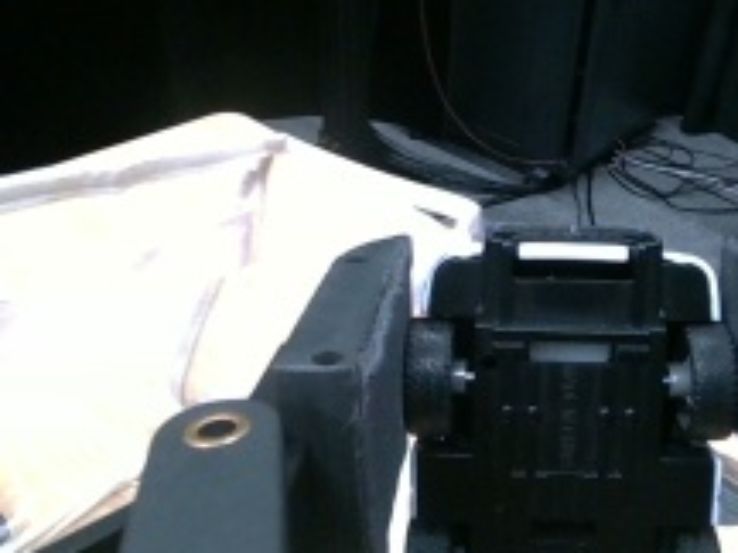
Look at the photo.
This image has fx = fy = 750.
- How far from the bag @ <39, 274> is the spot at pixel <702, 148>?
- Close to 189.7 centimeters.
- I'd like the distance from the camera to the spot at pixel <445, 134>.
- 168.1 centimeters, roughly.
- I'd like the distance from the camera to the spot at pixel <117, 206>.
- 29.7 centimeters or so.
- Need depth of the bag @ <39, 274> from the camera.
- 28.9 centimeters, roughly.
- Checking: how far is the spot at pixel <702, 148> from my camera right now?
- 186.1 centimeters, roughly.
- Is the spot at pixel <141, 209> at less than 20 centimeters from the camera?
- Nope.
